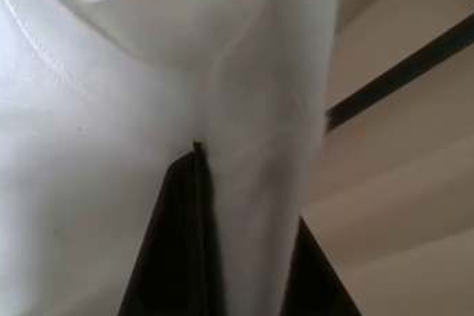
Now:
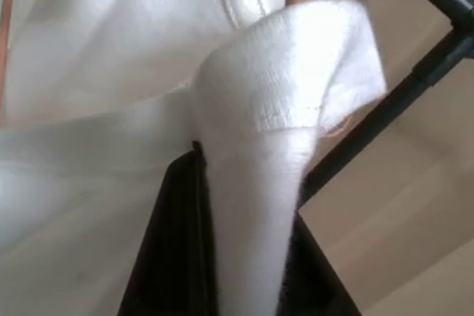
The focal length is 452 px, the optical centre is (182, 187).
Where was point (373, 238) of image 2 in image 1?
[446, 169]
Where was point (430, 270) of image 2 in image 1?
out of view
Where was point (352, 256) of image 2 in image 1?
[418, 183]
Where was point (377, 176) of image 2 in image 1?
[473, 101]
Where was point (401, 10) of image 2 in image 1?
out of view
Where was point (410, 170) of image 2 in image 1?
out of view
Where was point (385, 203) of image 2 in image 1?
[472, 134]
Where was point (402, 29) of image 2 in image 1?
out of view
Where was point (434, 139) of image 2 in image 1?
out of view
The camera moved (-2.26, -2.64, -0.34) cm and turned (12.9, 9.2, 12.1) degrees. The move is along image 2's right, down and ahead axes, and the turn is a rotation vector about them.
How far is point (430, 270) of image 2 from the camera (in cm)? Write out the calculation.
Same point in image 1: out of view, so can't triangulate
Depth by eye ≈ 76.8 cm
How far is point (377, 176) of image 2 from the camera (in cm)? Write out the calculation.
Same point in image 1: (473, 101)
Lens distortion: too large to triangulate
Depth by eye ≈ 71.6 cm
